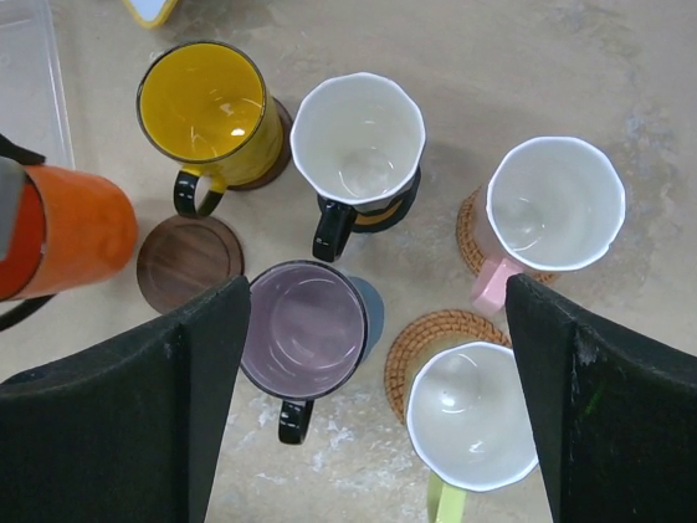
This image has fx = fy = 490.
### Should a gripper that must stay clear of the yellow cup at 205,106 avoid moving right from the white-pink mug at 551,211, as seen by the camera?
(A) yes
(B) no
B

### If the white-pink mug at 551,211 were in the middle of the frame, which direction, left or right, would the camera turn to put the yellow cup at 205,106 there instead?
(A) left
(B) right
A

### If the image is split into two equal columns numbered 0 and 1 from the left, which holds the dark brown coaster at 189,255, column 1 or column 0?
(A) column 0
(B) column 1
A

### If you had to point to where the dark brown coaster at 189,255 is, would you point left or right of centre?
(A) left
(B) right
A

